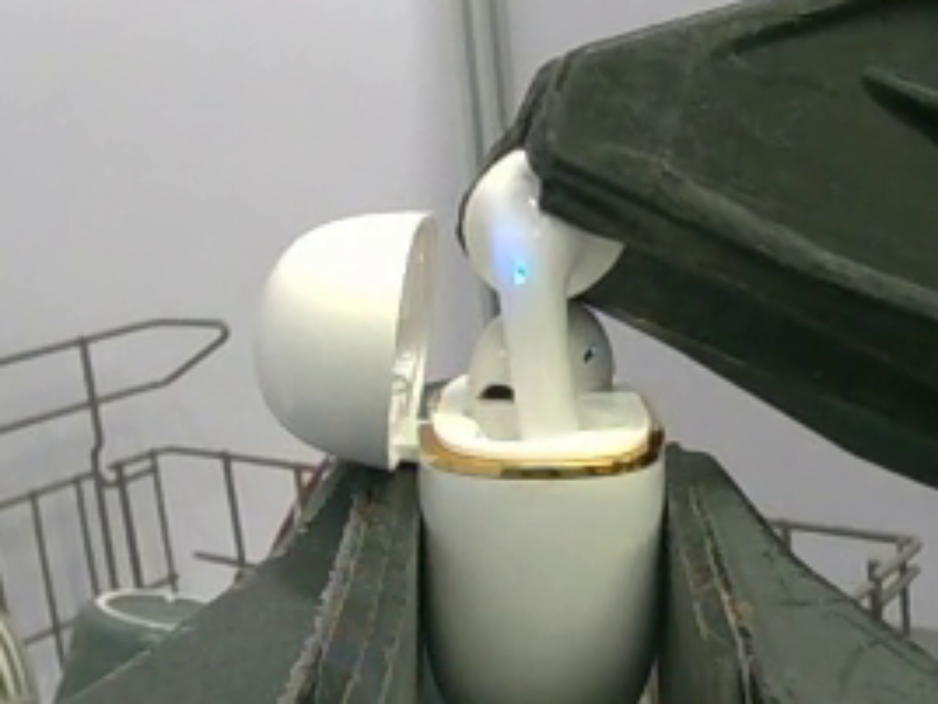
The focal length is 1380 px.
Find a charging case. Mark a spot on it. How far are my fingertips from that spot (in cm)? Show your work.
Where the fingertips would meet: pixel (546, 481), depth: about 14.9 cm
Charging case: pixel (540, 586), depth: about 11.6 cm
Ahead = object depth - fingertip depth = 11.6 - 14.9 = -3.3 cm
Right of the fingertips: about 0.0 cm
Down from the fingertips: about 0.5 cm
Total distance = sqrt(ahead^2 + right^2 + down^2) = sqrt((-3.3)^2 + 0.0^2 + 0.5^2) = 3.3 cm
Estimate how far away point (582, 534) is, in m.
0.115
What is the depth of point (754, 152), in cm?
12.8
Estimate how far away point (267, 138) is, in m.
0.902
